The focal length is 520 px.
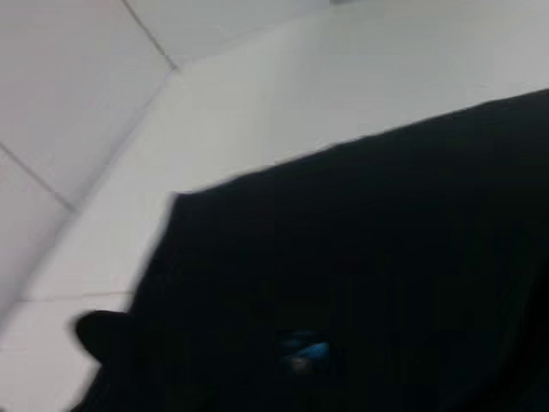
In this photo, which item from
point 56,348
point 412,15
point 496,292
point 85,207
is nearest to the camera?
point 496,292

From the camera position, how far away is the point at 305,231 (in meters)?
0.509

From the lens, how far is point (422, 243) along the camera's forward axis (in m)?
0.422

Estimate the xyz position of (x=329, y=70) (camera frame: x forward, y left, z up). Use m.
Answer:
(0.753, -0.073, 0.198)

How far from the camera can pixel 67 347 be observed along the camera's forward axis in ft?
2.036

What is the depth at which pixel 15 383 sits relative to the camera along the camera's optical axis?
0.629 metres

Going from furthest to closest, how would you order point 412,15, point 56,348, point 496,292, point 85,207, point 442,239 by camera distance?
point 85,207 > point 412,15 > point 56,348 > point 442,239 > point 496,292

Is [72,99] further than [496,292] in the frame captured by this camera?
Yes

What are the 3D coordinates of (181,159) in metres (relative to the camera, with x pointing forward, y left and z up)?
(0.815, 0.154, 0.076)

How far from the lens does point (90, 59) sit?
3.162 ft

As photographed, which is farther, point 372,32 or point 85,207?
point 85,207

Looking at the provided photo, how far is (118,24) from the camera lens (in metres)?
1.022

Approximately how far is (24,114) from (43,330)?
1.228 feet

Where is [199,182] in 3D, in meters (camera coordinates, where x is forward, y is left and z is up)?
(0.728, 0.112, 0.036)

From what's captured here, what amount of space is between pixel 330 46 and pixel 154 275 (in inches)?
17.57

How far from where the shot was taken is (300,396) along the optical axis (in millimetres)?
386

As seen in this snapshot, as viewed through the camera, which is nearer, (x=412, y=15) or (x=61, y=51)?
(x=412, y=15)

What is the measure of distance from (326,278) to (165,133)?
0.566 meters

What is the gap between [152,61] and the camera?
1.088 meters

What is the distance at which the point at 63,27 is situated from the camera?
3.024 feet

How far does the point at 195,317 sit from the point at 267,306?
0.087m

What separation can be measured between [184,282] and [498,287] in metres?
0.324

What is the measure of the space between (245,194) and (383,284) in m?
0.249
